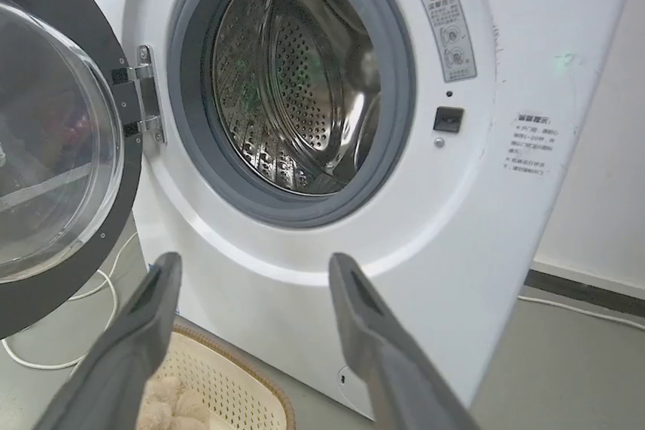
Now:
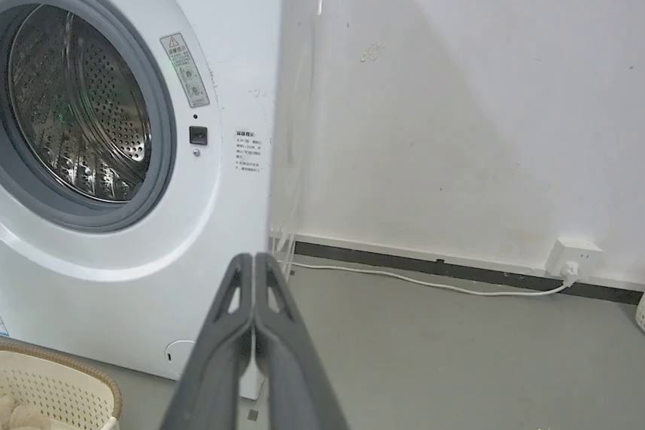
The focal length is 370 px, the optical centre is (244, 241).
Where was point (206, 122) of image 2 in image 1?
[465, 101]
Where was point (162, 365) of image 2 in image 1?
[334, 386]
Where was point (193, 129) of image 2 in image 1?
[441, 110]
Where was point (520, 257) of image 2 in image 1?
out of view
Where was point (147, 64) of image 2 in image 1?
[395, 25]
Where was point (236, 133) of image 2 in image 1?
[518, 118]
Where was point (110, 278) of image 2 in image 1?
[291, 279]
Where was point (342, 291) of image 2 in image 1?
[563, 335]
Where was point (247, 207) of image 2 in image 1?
[507, 222]
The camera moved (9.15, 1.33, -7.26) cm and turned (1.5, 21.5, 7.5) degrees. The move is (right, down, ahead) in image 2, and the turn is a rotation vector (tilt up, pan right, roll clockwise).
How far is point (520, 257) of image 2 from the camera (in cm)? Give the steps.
Same point in image 1: out of view, so can't triangulate
Estimated depth ≈ 93.1 cm
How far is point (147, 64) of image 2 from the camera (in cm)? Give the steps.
Same point in image 1: (395, 25)
Lens distortion: small
Without the rotation = (395, 25) rotated by (-1.5, -21.5, -7.5) degrees = (222, 43)
Parallax in x = 222 - 147 = 75 px
Pixels from centre = 222 - 244 = -22 px
Depth = (focal length * move right - pixels from centre * move ahead) / parallax = (370 * 9.15 - (-22) * (-7.26)) / 75 = (3385.5 - 159.72) / 75 = 3225.78 / 75 = 43.0 cm
